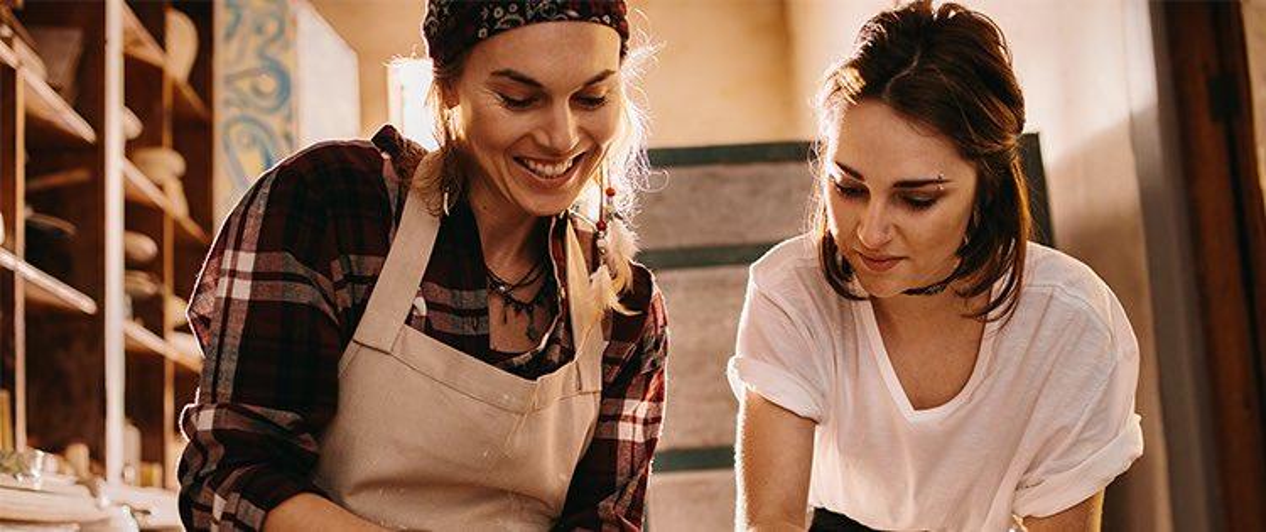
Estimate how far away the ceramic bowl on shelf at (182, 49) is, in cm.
535.5
